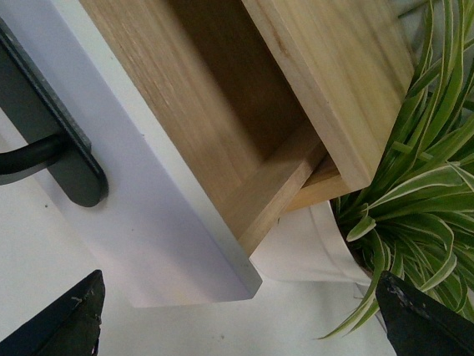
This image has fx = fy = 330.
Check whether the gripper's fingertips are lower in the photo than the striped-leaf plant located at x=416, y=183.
Yep.

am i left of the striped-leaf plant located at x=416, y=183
Yep.

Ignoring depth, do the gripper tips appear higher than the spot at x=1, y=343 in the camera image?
Yep.

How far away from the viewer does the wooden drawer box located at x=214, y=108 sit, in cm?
22.4 cm.

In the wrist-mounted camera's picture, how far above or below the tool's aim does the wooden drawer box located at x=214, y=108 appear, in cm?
Up 1.4 cm.

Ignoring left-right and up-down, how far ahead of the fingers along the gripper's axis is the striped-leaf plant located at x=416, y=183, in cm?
8.5 cm.

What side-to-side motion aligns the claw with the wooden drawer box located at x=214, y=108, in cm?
Left 0.3 cm.

